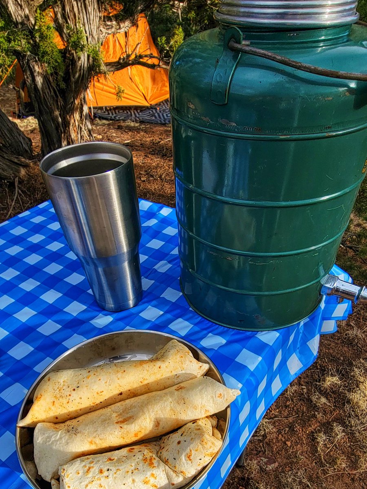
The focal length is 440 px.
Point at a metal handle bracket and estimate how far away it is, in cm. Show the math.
Pixel: (225, 67)
Endpoints: (216, 103), (235, 27)
Span in the image = √((235 − 216)² + (103 − 27)²) = 78 px
Physical span ≈ 6.7 cm
Distance from the camera = focal length × physical span / span in the image = 440 × 6.7 / 78 = 37.8 cm
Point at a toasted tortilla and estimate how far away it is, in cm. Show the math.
Pixel: (127, 422)
Endpoints: (35, 453), (233, 388)
Span in the image = √((233 − 35)² + (453 − 388)²) = 208 px
Physical span ≈ 18.8 cm
Distance from the camera = focal length × physical span / span in the image = 440 × 18.8 / 208 = 39.8 cm
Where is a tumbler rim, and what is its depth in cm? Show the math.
Pixel: (85, 151)
Endpoints: (39, 163), (130, 150)
Span in the image = √((130 − 39)² + (163 − 150)²) = 92 px
Physical span ≈ 10.2 cm
Distance from the camera = focal length × physical span / span in the image = 440 × 10.2 / 92 = 48.8 cm
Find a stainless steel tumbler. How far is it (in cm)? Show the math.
Pixel: (100, 216)
Endpoints: (79, 144), (124, 308)
Span in the image = √((124 − 79)² + (308 − 144)²) = 170 px
Physical span ≈ 18.7 cm
Distance from the camera = focal length × physical span / span in the image = 440 × 18.7 / 170 = 48.4 cm
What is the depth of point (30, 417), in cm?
40.6
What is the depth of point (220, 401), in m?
0.40
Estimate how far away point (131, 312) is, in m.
0.56
